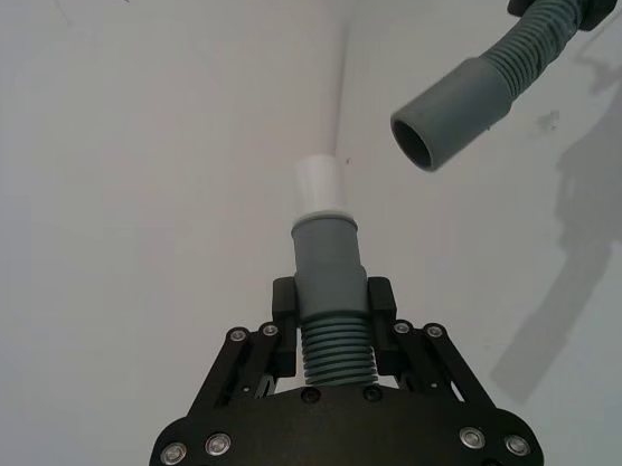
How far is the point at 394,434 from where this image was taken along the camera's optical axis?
93 millimetres

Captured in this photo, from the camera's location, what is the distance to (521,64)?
0.504 feet

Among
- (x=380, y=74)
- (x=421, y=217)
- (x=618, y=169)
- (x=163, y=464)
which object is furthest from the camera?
(x=380, y=74)

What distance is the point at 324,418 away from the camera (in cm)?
9.7

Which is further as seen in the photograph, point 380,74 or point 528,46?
point 380,74

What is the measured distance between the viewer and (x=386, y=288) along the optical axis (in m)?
0.151

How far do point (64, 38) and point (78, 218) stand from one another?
22.5 centimetres

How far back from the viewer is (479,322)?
0.297 metres

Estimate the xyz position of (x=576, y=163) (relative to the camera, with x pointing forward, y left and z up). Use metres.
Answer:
(0.275, -0.168, 0.044)

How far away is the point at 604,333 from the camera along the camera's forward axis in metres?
0.229

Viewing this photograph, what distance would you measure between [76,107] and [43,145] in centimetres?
5.8

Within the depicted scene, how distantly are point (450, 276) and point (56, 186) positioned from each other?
37.3cm

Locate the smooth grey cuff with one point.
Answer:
[327, 255]

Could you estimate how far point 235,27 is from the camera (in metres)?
0.602

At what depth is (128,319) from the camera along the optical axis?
40.7 cm

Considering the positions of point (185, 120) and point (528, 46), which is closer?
point (528, 46)

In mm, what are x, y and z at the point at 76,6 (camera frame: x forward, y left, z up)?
(510, 270, 262)

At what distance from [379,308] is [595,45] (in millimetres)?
264
